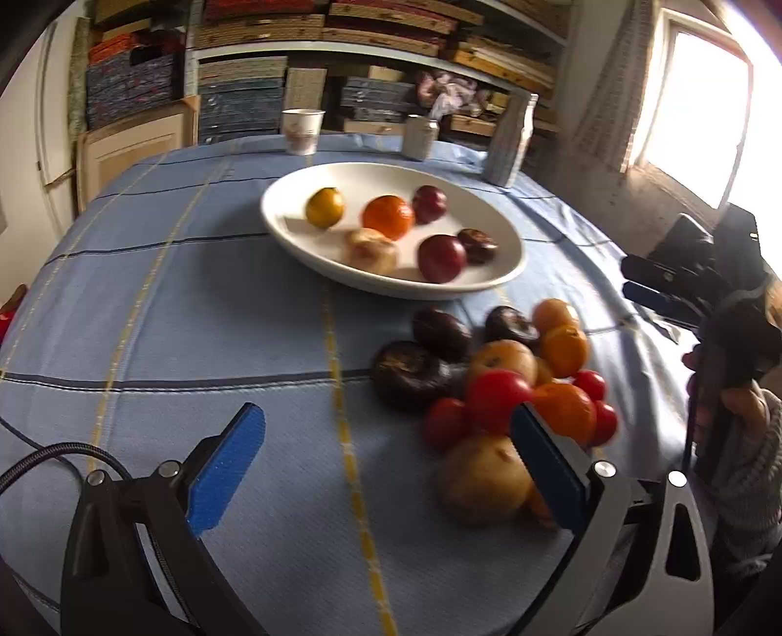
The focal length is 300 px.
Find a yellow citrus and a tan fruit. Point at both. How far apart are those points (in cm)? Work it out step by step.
Yellow citrus: pixel (324, 207), depth: about 24.6 cm
Tan fruit: pixel (370, 251), depth: about 20.1 cm
Difference across the image: about 6.8 cm
Depth difference = 24.6 - 20.1 = 4.5 cm
Straight-line distance = sqrt(difference across the image^2 + depth difference^2) = sqrt(6.8^2 + 4.5^2) = 8.2 cm
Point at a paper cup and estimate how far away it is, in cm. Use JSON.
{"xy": [302, 131], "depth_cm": 43.6}
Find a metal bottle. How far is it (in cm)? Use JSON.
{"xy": [509, 142], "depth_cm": 46.2}
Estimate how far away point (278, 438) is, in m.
0.140
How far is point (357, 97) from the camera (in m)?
1.072
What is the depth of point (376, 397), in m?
0.169
